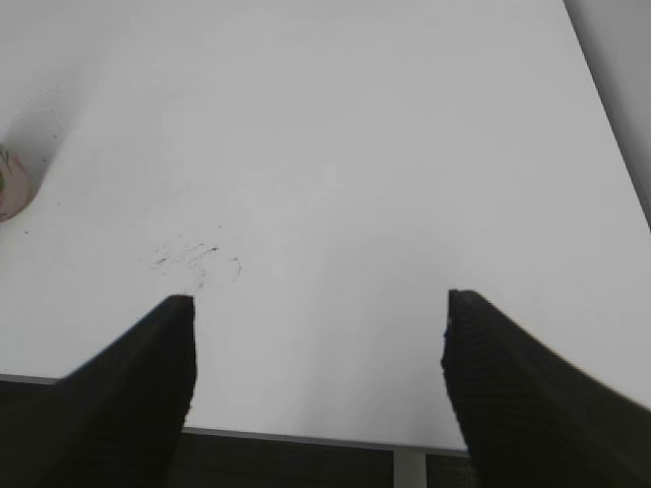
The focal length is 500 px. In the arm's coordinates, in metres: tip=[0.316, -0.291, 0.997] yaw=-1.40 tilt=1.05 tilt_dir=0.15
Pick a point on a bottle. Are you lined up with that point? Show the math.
Bottle: pixel (16, 193)
Going straight down, the gripper lands at: (302, 485)
Gap right in the picture: about -0.243 m
Gap up in the picture: about 0.222 m
Picture right, in the arm's axes = (cos(yaw), sin(yaw)) = (cos(-1.40), sin(-1.40)) = (0.170, -0.985)
Picture up, in the arm's axes = (-sin(yaw), cos(yaw)) = (0.985, 0.170)
Move = gap right * picture right + gap up * picture up = -0.243 * (0.170, -0.985) + 0.222 * (0.985, 0.170) = (0.177, 0.277) m
New position = tip + move = (0.316, -0.291) + (0.177, 0.277) = (0.493, -0.014) m
Distance to move = sqrt(0.177^2 + 0.277^2) = 0.329 m
Lined up (within 0.02 m)? 0.329 >= 0.02, so no
